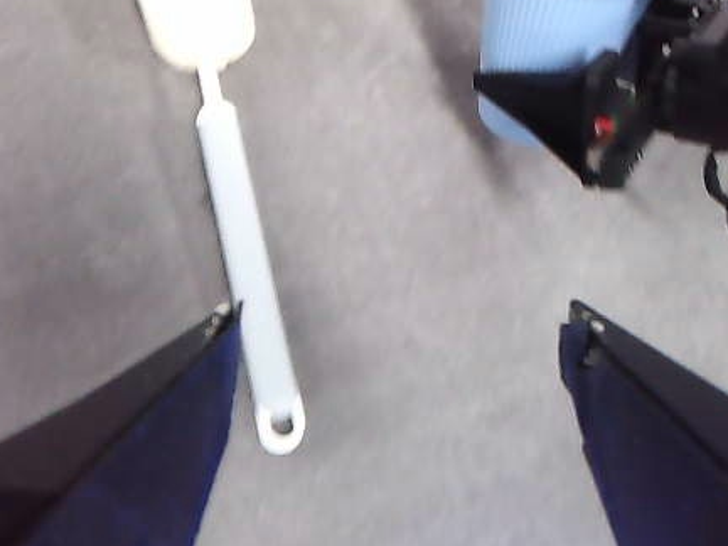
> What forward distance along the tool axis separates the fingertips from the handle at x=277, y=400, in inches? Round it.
6 in
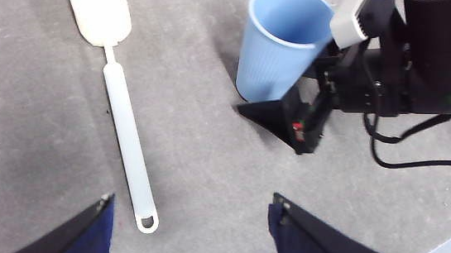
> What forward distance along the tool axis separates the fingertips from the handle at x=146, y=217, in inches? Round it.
7 in
